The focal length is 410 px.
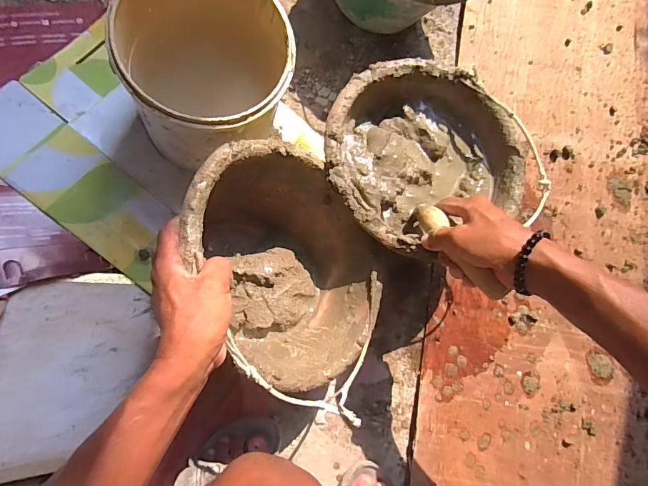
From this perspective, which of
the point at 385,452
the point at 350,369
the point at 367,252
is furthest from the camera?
the point at 385,452

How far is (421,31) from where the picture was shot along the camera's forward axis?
2.226 ft

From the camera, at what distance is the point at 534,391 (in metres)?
0.605

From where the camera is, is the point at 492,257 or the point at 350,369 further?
the point at 350,369

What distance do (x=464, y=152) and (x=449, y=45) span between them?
0.834 ft

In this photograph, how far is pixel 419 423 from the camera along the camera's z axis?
59.2cm

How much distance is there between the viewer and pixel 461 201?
0.421 meters

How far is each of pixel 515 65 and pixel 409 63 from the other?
29.3cm

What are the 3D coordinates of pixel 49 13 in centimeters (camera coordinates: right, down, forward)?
(-37.2, -31.2, 55.0)

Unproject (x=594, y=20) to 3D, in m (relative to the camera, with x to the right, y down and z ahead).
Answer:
(0.474, -0.390, 0.710)

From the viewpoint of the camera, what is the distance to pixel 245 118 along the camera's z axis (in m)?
0.407

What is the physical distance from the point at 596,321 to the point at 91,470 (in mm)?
400

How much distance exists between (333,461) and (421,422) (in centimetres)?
13.9

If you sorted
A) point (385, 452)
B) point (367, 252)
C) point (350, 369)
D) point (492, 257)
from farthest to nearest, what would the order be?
point (385, 452)
point (367, 252)
point (350, 369)
point (492, 257)

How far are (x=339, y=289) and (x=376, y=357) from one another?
0.152 metres

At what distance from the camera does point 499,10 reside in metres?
0.693

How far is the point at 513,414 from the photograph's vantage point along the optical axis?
59.9 centimetres

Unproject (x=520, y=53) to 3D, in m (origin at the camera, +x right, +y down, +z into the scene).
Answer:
(0.332, -0.320, 0.685)

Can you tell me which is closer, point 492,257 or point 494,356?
point 492,257

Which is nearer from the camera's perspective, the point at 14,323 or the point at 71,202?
the point at 14,323

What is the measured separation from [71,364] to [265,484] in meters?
0.362

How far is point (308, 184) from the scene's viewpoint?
1.626 feet

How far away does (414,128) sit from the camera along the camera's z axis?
0.543m
